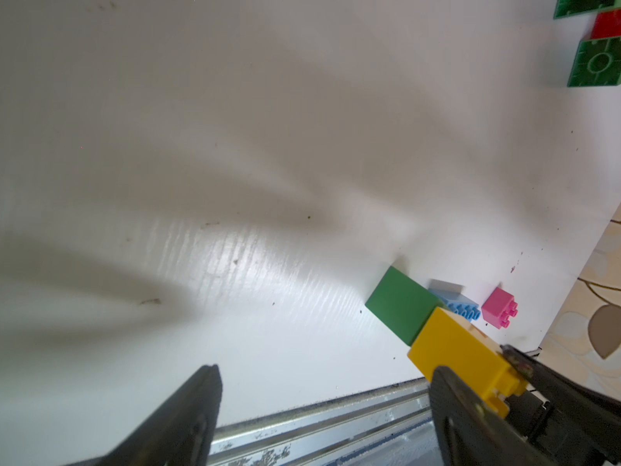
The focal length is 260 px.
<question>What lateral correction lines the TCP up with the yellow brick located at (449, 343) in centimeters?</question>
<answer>The side offset from the fingertips to the yellow brick located at (449, 343) works out to 6.6 centimetres right.</answer>
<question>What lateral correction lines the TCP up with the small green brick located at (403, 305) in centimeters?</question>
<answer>The side offset from the fingertips to the small green brick located at (403, 305) works out to 4.8 centimetres right.</answer>
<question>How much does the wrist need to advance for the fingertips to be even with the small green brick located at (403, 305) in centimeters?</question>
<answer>In the pointing direction, the distance still to close between the jaws and the small green brick located at (403, 305) is 6.3 centimetres.</answer>
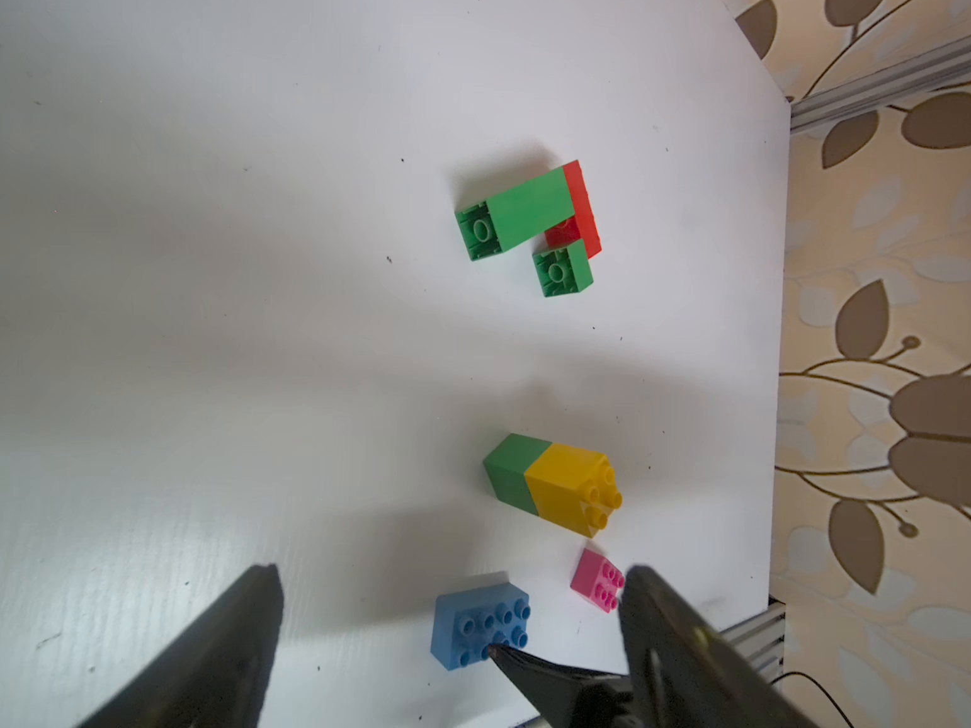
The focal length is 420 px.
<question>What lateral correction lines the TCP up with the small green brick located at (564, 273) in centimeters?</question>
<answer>The side offset from the fingertips to the small green brick located at (564, 273) works out to 7.8 centimetres right.</answer>
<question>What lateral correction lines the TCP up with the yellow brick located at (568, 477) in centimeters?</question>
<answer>The side offset from the fingertips to the yellow brick located at (568, 477) works out to 6.4 centimetres right.</answer>
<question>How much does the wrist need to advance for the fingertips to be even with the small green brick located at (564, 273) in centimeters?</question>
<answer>In the pointing direction, the distance still to close between the jaws and the small green brick located at (564, 273) is 22.2 centimetres.</answer>
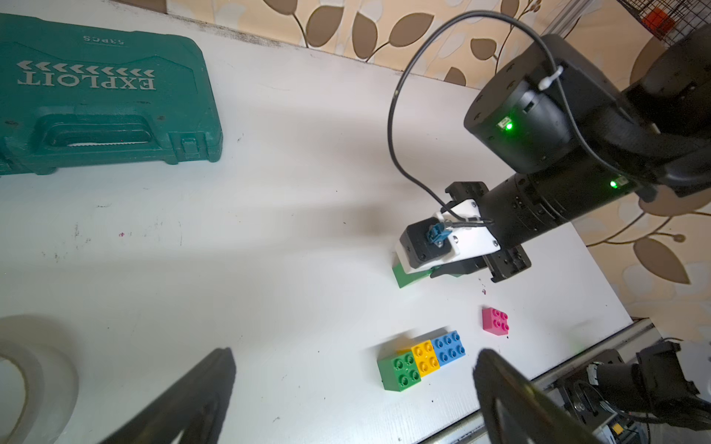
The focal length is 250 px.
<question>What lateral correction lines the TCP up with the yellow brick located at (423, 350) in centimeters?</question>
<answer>The side offset from the fingertips to the yellow brick located at (423, 350) works out to 8.4 centimetres right.</answer>
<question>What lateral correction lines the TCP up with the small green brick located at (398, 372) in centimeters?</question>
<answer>The side offset from the fingertips to the small green brick located at (398, 372) works out to 5.0 centimetres right.</answer>
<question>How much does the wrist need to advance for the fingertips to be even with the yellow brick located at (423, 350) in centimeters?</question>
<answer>In the pointing direction, the distance still to close between the jaws and the yellow brick located at (423, 350) is 14.1 centimetres.</answer>
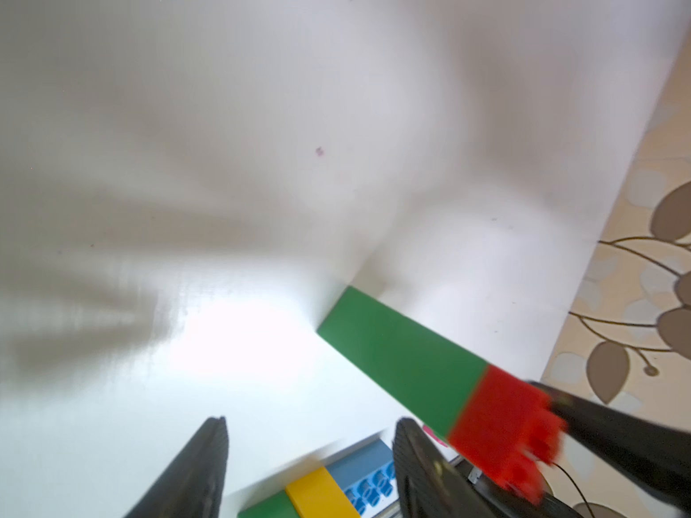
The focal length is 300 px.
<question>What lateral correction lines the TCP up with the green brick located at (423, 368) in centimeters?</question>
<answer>The side offset from the fingertips to the green brick located at (423, 368) works out to 4.8 centimetres right.</answer>
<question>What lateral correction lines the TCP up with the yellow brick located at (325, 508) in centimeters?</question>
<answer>The side offset from the fingertips to the yellow brick located at (325, 508) works out to 0.9 centimetres right.</answer>
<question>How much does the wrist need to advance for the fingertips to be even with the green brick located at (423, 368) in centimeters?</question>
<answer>In the pointing direction, the distance still to close between the jaws and the green brick located at (423, 368) is 3.2 centimetres.</answer>
